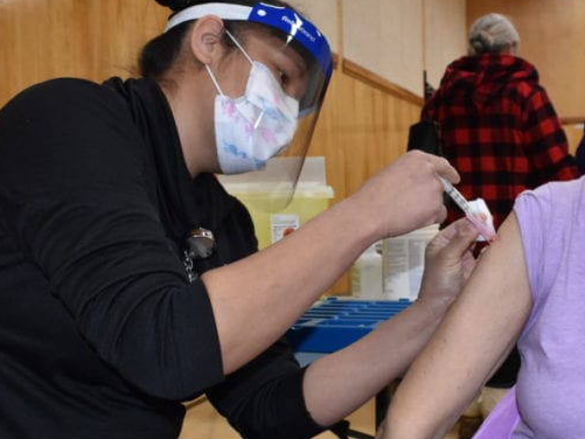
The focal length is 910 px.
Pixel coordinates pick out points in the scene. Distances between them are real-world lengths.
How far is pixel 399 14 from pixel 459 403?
7.60 m

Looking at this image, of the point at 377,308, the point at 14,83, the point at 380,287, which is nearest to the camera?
the point at 377,308

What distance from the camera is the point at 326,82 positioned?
1590 millimetres

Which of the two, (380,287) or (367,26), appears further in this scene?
(367,26)

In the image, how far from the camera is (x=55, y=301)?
3.54 feet

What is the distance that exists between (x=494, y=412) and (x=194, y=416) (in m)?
3.04

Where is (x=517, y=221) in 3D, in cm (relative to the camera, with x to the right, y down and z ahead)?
(28, 0, 111)

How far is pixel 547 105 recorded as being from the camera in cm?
341

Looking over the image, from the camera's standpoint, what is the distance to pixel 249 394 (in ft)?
4.84

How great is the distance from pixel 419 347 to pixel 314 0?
505cm

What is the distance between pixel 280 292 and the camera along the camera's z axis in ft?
3.52

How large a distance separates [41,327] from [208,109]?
45 cm

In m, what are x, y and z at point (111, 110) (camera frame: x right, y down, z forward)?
(-0.22, -0.14, 1.17)

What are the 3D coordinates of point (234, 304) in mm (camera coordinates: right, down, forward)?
(-66, 97, 1051)

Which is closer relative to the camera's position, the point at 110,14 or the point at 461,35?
the point at 110,14

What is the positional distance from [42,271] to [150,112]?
0.97 ft

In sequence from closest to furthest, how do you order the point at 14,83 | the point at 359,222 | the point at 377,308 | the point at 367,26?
the point at 359,222
the point at 377,308
the point at 14,83
the point at 367,26

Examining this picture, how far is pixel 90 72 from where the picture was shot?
3816 millimetres

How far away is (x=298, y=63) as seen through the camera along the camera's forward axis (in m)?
1.46

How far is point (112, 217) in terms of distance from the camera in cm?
103

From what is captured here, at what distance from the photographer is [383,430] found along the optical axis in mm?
1056

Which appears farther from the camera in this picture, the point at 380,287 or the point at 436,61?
the point at 436,61

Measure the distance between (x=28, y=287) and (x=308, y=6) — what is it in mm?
5108
